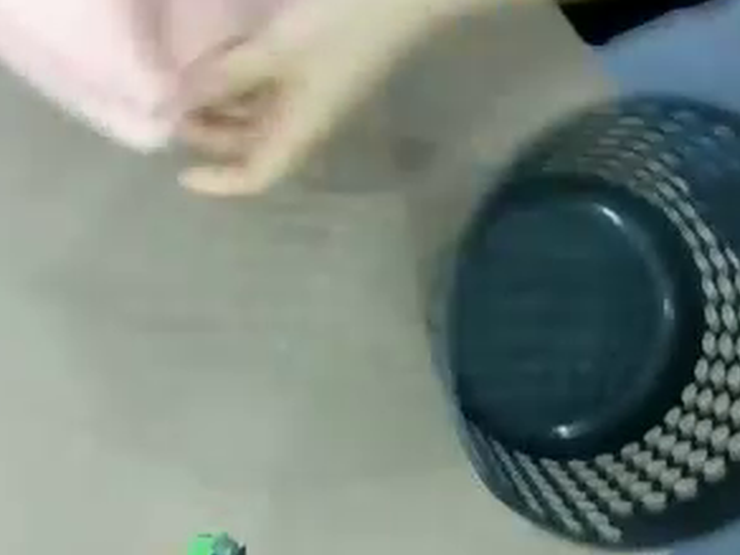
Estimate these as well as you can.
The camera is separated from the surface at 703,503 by 50 cm.
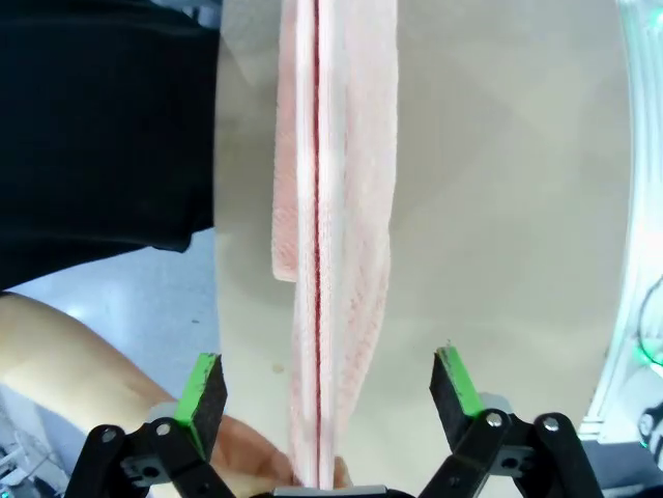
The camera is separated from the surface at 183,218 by 54 cm.
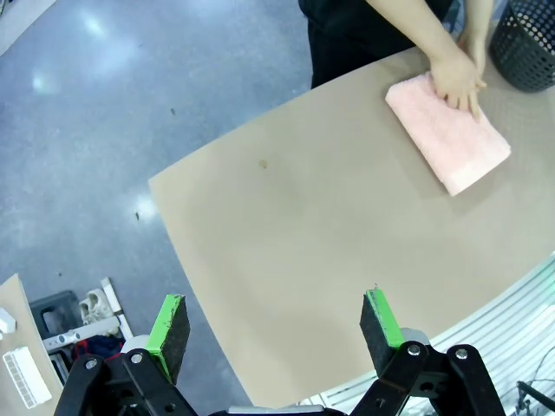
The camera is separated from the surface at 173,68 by 171 cm.
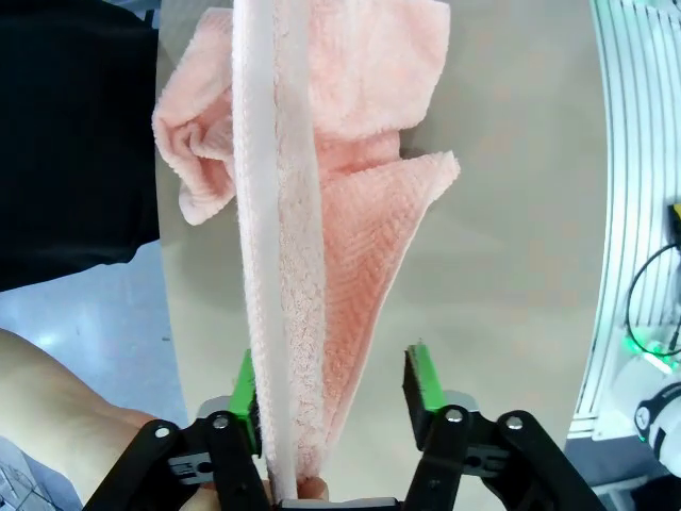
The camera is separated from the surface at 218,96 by 43 cm.
